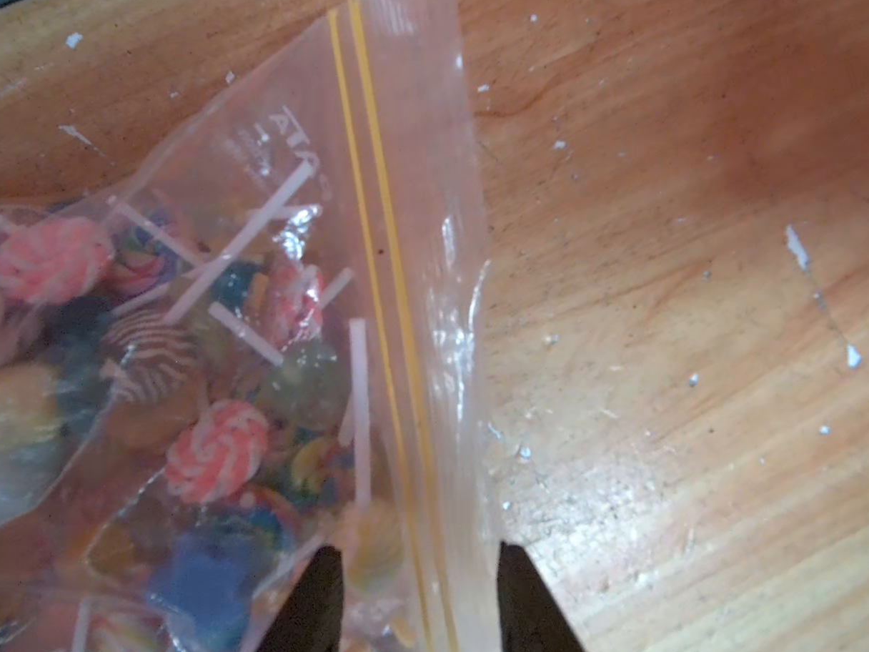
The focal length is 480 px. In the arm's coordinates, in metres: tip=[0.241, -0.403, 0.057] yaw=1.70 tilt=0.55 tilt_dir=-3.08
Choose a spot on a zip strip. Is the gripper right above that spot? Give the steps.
Zip strip: pixel (420, 584)
Spot straight below the gripper: (407, 502)
Error right in the image ≈ 0.003 m
Error up in the image ≈ -0.021 m
Image right, in the arm's axes = (cos(yaw), sin(yaw)) = (cos(1.70), sin(1.70)) = (-0.129, 0.992)
Image up, in the arm's axes = (-sin(yaw), cos(yaw)) = (-0.992, -0.129)
Move = error right · image right + error up · image up = 0.003 · (-0.129, 0.992) + (-0.021) · (-0.992, -0.129) = (0.020, 0.006) m
Target = tip + move = (0.241, -0.403) + (0.020, 0.006) = (0.261, -0.397) m
Distance to move = √(0.020² + 0.006²) = 0.021 m
Lined up (within 0.02 m)? 0.021 ≥ 0.02, so no
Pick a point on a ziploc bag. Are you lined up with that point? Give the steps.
Ziploc bag: pixel (25, 533)
Spot straight below the gripper: (407, 502)
Error right in the image ≈ -0.091 m
Error up in the image ≈ 0.000 m
Image right, in the arm's axes = (cos(yaw), sin(yaw)) = (cos(1.70), sin(1.70)) = (-0.129, 0.992)
Image up, in the arm's axes = (-sin(yaw), cos(yaw)) = (-0.992, -0.129)
Move = error right · image right + error up · image up = -0.091 · (-0.129, 0.992) + 0.000 · (-0.992, -0.129) = (0.012, -0.090) m
Target = tip + move = (0.241, -0.403) + (0.012, -0.090) = (0.253, -0.493) m
Distance to move = √(0.012² + (-0.090)²) = 0.091 m
Lined up (within 0.02 m)? 0.091 ≥ 0.02, so no
